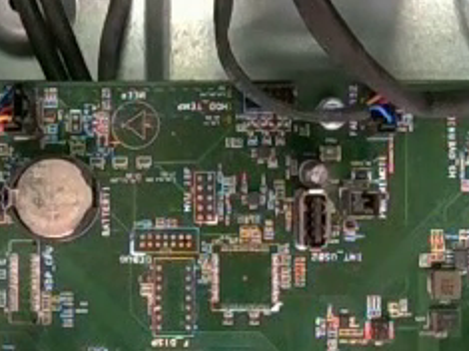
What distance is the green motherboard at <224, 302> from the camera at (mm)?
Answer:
It's 204 mm away.
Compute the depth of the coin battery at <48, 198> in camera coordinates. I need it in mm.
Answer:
Somewhere near 199 mm.
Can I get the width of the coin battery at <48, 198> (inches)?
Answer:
It's about 0.9 in across.
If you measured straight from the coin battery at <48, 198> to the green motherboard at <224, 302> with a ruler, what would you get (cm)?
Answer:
The distance is about 5.2 cm.
